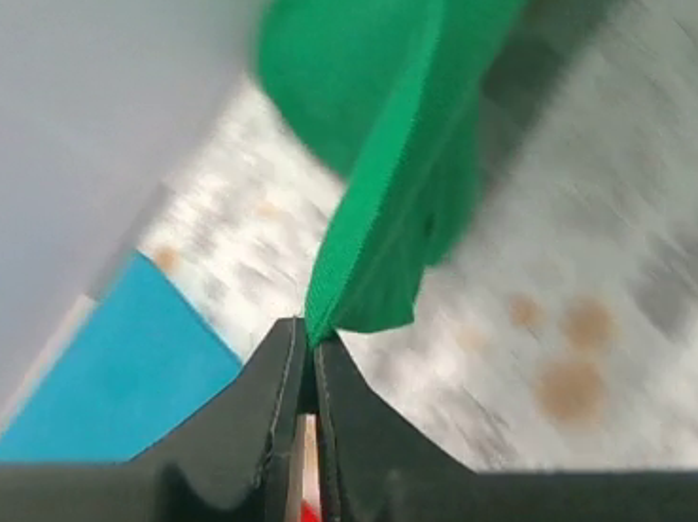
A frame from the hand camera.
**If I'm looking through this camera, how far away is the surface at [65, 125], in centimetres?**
57.2 centimetres.

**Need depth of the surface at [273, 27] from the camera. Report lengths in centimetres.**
63.2 centimetres.

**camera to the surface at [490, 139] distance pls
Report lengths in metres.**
0.506 metres.

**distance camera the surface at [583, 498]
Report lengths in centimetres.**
3.3 centimetres.

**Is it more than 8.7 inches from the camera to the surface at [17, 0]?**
Yep.

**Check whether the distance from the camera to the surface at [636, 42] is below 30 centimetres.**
Nope.

